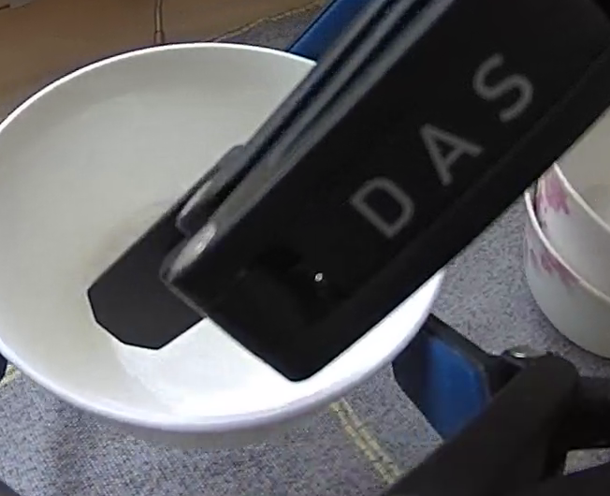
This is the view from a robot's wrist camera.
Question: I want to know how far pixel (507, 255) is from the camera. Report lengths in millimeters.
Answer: 307mm

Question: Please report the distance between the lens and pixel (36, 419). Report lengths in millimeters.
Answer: 238mm

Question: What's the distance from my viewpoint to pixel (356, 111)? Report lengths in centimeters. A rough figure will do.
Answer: 6cm

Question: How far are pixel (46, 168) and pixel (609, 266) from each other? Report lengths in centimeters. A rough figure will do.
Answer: 18cm

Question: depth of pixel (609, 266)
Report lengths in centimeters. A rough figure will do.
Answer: 22cm

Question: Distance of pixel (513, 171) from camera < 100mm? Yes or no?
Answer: yes

